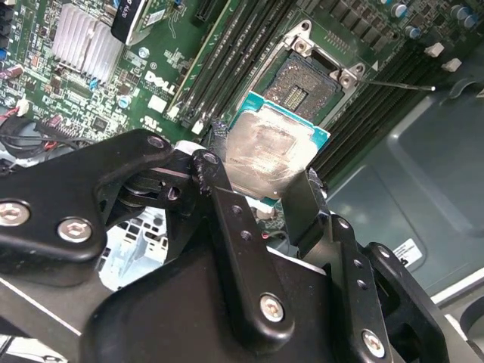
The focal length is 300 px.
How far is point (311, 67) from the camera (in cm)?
23.4
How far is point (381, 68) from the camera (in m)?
0.237
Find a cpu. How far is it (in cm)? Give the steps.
Location: (271, 150)
Edges: (227, 130), (301, 171)
Apparent span = √((301 - 227)² + (171 - 130)²) = 85 px
Real span ≈ 4.1 cm
Depth = focal length · real span / apparent span = 300 · 4.1 / 85 = 14.5 cm
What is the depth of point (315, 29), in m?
0.221
